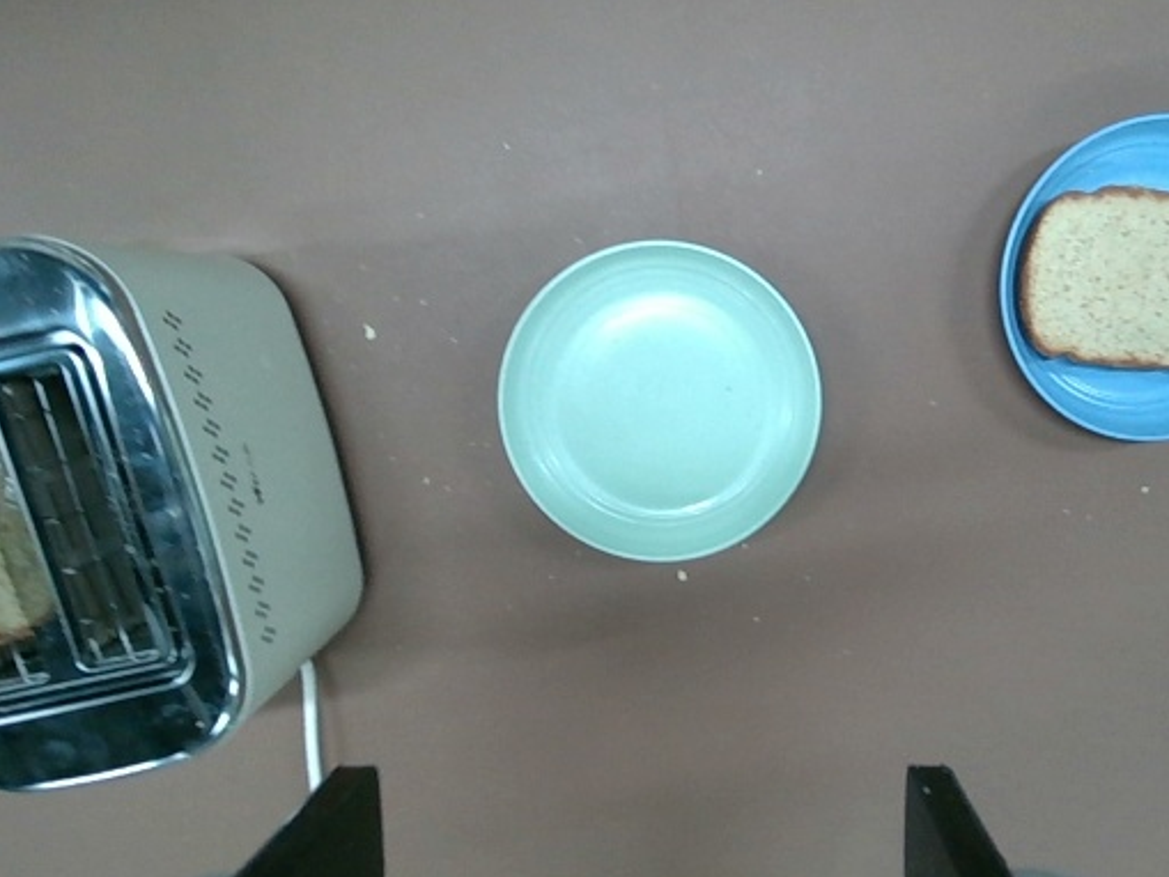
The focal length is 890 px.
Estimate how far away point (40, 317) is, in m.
0.37
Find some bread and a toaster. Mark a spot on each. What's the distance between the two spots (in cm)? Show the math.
Bread: at (1133, 267), depth ≈ 54.3 cm
Toaster: at (148, 437), depth ≈ 38.7 cm
Offset in the image plane ≈ 51.8 cm
Depth offset = 54.3 - 38.7 = 15.6 cm
Straight-line distance = √(offset in the image plane² + depth offset²) = √(51.8² + 15.6²) = 54.1 cm
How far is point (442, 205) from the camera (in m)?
0.55
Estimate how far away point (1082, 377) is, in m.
0.57
